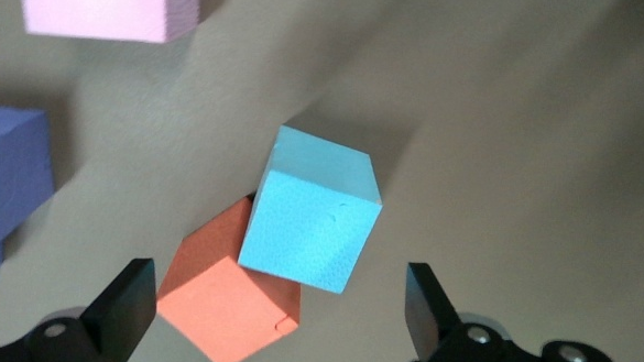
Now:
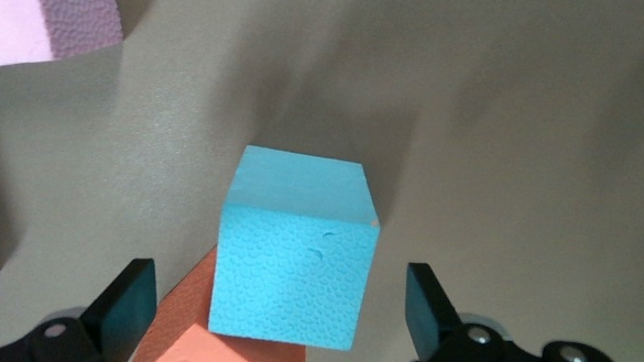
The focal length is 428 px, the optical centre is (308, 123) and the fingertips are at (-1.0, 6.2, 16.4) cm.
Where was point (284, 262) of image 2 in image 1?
[306, 220]
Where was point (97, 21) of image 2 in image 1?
[188, 10]
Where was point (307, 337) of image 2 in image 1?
[311, 279]
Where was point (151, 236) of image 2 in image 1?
[187, 184]
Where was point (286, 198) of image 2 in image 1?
[314, 173]
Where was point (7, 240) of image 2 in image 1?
[67, 168]
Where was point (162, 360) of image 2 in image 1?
[195, 280]
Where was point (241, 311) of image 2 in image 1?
[266, 252]
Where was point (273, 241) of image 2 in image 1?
[301, 203]
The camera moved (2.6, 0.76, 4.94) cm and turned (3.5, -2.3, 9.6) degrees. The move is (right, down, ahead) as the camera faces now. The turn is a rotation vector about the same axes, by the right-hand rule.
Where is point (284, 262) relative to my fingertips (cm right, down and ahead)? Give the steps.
Same point in image 1: (306, 220)
Lens distortion: small
Without the rotation = (306, 220) rotated by (-3.5, 2.3, -9.6) degrees = (342, 245)
Parallax in x = 342 - 284 = 58 px
Pixels from centre = 342 - 308 = 34 px
Depth = (focal length · move right - pixels from centre · move ahead) / parallax = (428 · 2.6 - 34 · 4.94) / 58 = (1112.8 - 167.96) / 58 = 944.84 / 58 = 16.3 cm
Right of the camera = (x - centre x) · depth / focal length = (284 - 308) · 16.3 / 428 = -0.9 cm
Down from the camera = (y - centre y) · depth / focal length = (262 - 123) · 16.3 / 428 = 5.3 cm
Offset = (right, down, depth) - fingertips = (-0.9, 5.3, 16.3) - (-1.0, 6.2, 16.4) = (0.1, -0.9, -0.1) cm
Between the fingers? yes
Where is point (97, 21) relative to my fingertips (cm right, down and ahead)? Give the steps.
Same point in image 1: (188, 10)
Lens distortion: small
Without the rotation = (188, 10) rotated by (-3.5, 2.3, -9.6) degrees = (193, 58)
Parallax in x = 193 - 97 = 96 px
Pixels from centre = 193 - 308 = -115 px
Depth = (focal length · move right - pixels from centre · move ahead) / parallax = (428 · 2.6 - (-115) · 4.94) / 96 = (1112.8 - (-568.1)) / 96 = 1680.9 / 96 = 17.5 cm
Right of the camera = (x - centre x) · depth / focal length = (97 - 308) · 17.5 / 428 = -8.6 cm
Down from the camera = (y - centre y) · depth / focal length = (21 - 123) · 17.5 / 428 = -4.2 cm
Offset = (right, down, depth) - fingertips = (-8.6, -4.2, 17.5) - (-1.0, 6.2, 16.4) = (-7.6, -10.4, 1.1) cm
Between the fingers? no
